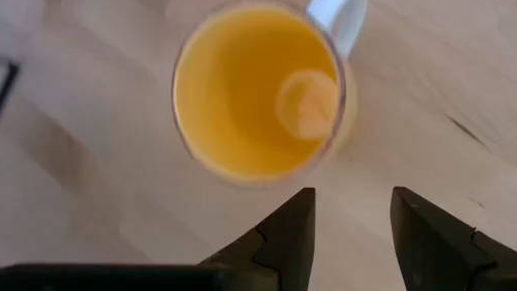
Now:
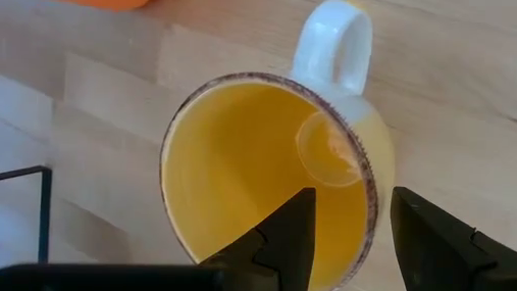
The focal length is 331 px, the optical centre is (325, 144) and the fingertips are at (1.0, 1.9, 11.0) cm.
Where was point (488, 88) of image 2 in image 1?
[435, 87]
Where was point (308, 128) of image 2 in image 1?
[292, 84]
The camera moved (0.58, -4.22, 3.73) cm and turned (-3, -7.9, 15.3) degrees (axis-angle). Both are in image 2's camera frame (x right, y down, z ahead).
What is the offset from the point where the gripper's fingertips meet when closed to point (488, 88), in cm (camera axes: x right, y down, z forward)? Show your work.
Match in image 1: (435, 87)
Lens distortion: small
Without the rotation = (435, 87) rotated by (3, 7.9, -15.3) degrees = (467, 30)
Parallax in y = 30 - 88 = -58 px
Pixels from centre = 30 - 144 = -114 px
Depth = (focal length * move down - pixels from centre * move ahead) / parallax = (331 * (-4.22) - (-114) * 3.73) / (-58) = (-1396.82 - (-425.22)) / (-58) = -971.6 / (-58) = 16.8 cm
Right of the camera = (x - centre x) * depth / focal length = (488 - 325) * 16.8 / 331 = 8.3 cm
Down from the camera = (y - centre y) * depth / focal length = (88 - 144) * 16.8 / 331 = -2.8 cm
Offset = (right, down, depth) - fingertips = (8.3, -2.8, 16.8) - (1.0, 1.9, 11.0) = (7.3, -4.7, 5.8) cm
Between the fingers? no
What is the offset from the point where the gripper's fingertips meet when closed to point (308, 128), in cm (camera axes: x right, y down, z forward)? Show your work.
Match in image 1: (292, 84)
Lens distortion: small
Without the rotation = (292, 84) rotated by (3, 7.9, -15.3) degrees = (320, 71)
Parallax in y = 71 - 128 = -57 px
Pixels from centre = 71 - 144 = -73 px
Depth = (focal length * move down - pixels from centre * move ahead) / parallax = (331 * (-4.22) - (-73) * 3.73) / (-57) = (-1396.82 - (-272.29)) / (-57) = -1124.53 / (-57) = 19.7 cm
Right of the camera = (x - centre x) * depth / focal length = (308 - 325) * 19.7 / 331 = -1.0 cm
Down from the camera = (y - centre y) * depth / focal length = (128 - 144) * 19.7 / 331 = -1.0 cm
Offset = (right, down, depth) - fingertips = (-1.0, -1.0, 19.7) - (1.0, 1.9, 11.0) = (-2.0, -2.9, 8.7) cm
Between the fingers? no
